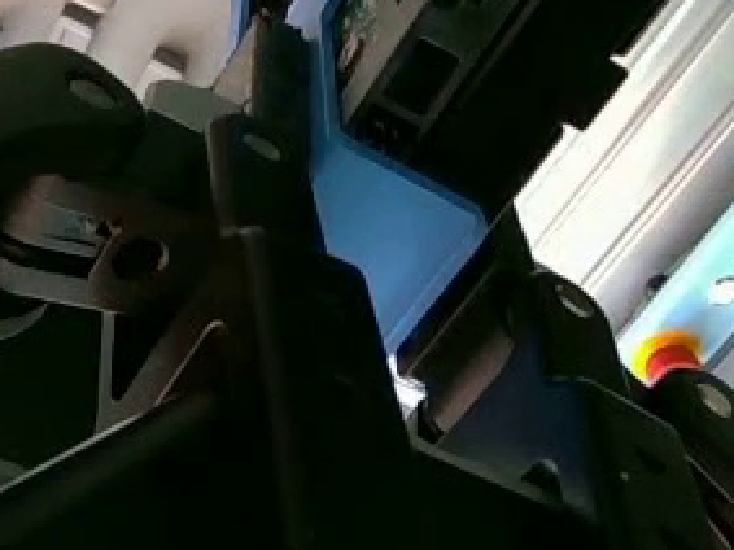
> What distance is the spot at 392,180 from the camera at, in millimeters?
About 130 mm.
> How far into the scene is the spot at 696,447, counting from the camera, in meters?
About 0.119 m.
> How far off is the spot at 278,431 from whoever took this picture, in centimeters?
About 7.7 cm.
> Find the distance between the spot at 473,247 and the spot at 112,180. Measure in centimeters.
About 5.1 cm.
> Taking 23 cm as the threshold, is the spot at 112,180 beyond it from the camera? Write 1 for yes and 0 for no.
0
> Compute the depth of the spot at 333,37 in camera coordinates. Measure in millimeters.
About 152 mm.
